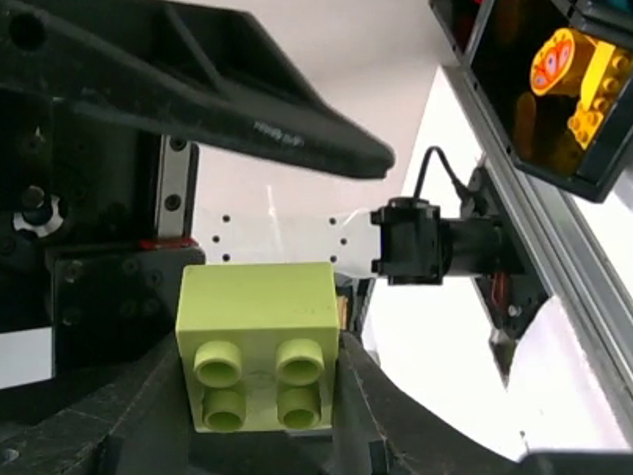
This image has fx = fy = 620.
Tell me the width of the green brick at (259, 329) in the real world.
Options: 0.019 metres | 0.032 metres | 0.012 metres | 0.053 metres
0.032 metres

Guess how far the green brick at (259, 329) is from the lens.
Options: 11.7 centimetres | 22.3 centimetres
11.7 centimetres

